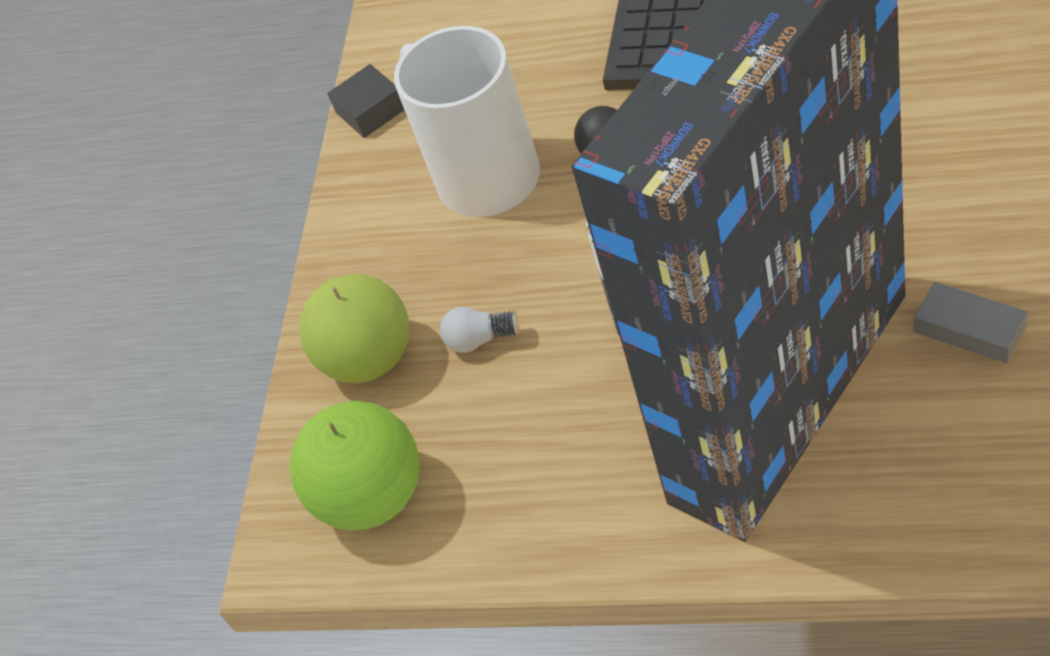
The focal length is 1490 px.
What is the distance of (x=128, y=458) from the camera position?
194.7 centimetres

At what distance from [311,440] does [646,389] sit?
0.698 ft

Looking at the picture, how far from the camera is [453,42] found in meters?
0.999

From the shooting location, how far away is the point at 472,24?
1.154 meters

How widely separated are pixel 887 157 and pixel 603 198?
0.225 metres

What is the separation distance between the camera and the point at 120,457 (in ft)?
6.404

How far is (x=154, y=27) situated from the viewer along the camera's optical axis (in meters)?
2.481

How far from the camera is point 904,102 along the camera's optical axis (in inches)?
39.78

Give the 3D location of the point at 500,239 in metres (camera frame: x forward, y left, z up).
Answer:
(1.015, 0.016, 0.060)

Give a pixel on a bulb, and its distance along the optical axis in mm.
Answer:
(476, 328), 944 mm

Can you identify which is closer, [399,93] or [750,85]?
[750,85]

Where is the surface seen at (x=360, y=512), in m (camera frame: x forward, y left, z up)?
(0.858, 0.094, -0.106)

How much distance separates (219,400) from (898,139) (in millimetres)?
1331

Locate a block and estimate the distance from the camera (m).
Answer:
(366, 100), 1.096 m

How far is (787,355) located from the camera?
2.576ft

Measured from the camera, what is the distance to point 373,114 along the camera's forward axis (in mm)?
1096

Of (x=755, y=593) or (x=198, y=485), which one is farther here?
(x=198, y=485)

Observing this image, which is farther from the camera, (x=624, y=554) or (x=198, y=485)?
(x=198, y=485)

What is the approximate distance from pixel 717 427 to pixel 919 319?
0.662ft
